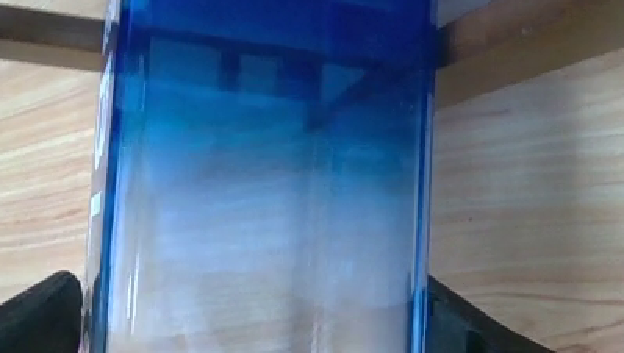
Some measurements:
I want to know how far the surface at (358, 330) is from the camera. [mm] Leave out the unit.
120
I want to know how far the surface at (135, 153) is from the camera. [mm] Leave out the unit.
114
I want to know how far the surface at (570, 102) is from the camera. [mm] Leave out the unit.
186
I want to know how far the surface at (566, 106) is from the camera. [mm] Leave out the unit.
186
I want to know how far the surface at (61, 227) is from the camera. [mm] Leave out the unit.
249
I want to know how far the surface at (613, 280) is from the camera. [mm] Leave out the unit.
176
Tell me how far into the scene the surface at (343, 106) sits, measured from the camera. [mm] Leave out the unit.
123
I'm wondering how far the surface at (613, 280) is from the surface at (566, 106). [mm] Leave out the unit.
47
